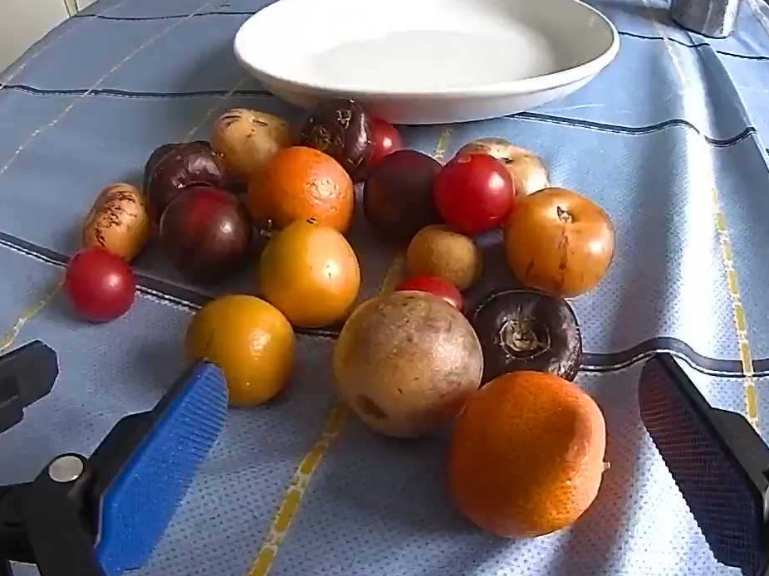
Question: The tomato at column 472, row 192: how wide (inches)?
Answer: Around 1.2 inches across.

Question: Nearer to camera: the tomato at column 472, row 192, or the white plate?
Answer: I'd say the tomato.

